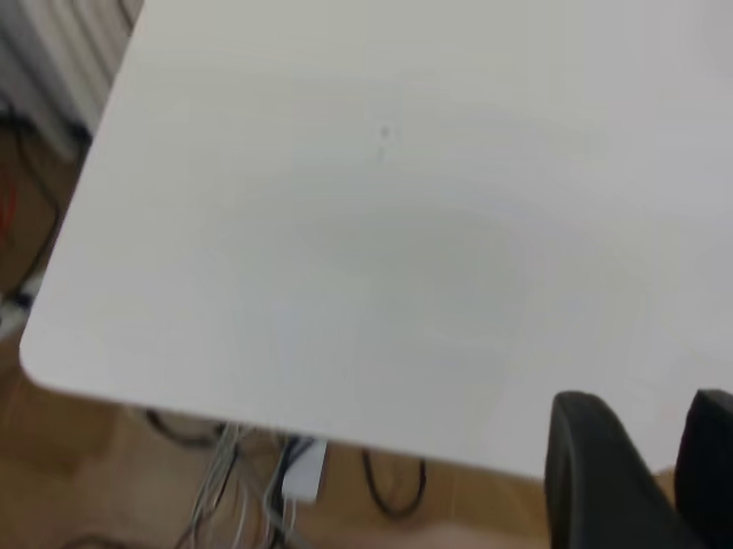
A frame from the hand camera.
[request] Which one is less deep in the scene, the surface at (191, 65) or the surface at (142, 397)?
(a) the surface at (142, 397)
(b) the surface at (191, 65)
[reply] a
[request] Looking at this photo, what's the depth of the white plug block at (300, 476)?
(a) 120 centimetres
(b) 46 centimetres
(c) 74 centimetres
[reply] a
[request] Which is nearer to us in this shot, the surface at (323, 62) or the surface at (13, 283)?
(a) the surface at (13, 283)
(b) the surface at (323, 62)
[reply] b
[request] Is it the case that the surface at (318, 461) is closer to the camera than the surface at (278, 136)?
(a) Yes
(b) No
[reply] b
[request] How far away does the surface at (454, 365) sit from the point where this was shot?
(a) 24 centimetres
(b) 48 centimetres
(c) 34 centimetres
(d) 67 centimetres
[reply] b
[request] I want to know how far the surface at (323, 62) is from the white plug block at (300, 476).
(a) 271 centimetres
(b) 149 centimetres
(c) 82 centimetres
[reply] c
